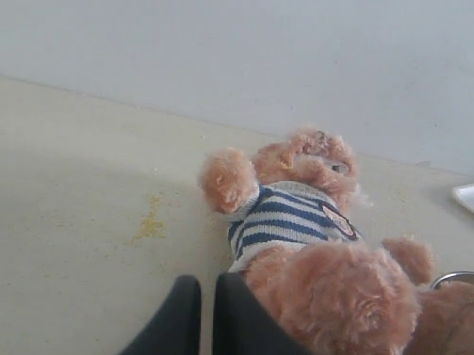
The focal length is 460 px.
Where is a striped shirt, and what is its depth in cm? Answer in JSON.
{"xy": [289, 214], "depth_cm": 36.2}
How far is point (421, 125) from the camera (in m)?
0.666
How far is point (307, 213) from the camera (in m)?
0.374
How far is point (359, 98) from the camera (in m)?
0.645
